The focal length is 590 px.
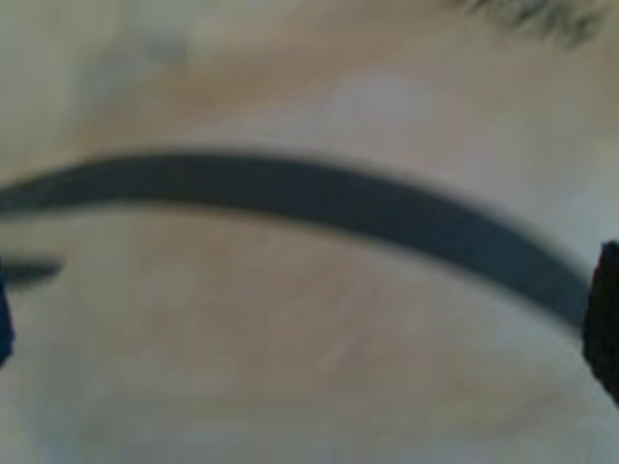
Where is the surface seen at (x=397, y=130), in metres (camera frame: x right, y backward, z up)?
(0.033, -0.243, 0.041)

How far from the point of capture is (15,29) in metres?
0.218

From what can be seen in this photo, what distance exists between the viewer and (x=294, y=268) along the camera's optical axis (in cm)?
25.6

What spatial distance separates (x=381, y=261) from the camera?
0.849 feet

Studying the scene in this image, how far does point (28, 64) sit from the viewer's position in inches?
8.75

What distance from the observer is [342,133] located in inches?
9.52

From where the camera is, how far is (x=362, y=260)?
25.8 centimetres

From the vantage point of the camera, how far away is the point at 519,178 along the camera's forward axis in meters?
0.255

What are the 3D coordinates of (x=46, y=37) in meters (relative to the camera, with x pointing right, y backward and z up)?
(-0.100, -0.220, 0.072)

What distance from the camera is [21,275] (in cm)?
24.5

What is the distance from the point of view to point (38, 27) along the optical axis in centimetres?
21.9
